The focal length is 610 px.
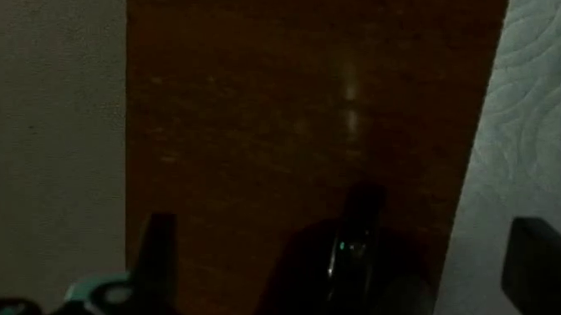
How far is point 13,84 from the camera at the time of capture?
4.166ft

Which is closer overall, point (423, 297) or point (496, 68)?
point (496, 68)

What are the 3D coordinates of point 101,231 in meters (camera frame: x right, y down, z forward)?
(-0.416, 0.171, 1.390)

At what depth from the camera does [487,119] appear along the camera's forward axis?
0.273 meters

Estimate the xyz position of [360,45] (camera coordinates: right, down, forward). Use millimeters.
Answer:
(34, -49, 272)

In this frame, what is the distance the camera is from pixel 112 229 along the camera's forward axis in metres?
1.381

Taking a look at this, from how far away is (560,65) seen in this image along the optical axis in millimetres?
256

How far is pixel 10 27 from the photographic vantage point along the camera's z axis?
1.212m

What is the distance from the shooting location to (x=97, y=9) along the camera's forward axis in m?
1.154

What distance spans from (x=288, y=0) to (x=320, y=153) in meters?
0.074

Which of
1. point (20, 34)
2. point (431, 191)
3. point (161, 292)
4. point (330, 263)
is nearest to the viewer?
point (161, 292)

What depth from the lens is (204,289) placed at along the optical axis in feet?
1.170

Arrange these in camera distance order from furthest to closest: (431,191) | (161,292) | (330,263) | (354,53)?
1. (431,191)
2. (354,53)
3. (330,263)
4. (161,292)

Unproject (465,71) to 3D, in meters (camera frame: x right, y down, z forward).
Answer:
(0.077, -0.036, 0.267)

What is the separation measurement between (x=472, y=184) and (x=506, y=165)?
0.016 m

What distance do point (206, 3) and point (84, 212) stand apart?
119.0cm

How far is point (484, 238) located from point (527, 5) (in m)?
0.108

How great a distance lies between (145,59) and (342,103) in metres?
0.099

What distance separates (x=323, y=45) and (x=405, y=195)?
8.2cm

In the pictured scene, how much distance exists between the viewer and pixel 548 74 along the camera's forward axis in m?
0.259

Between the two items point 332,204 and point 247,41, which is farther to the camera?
point 332,204

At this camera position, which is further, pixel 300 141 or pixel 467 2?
pixel 300 141

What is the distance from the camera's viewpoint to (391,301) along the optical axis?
0.273m
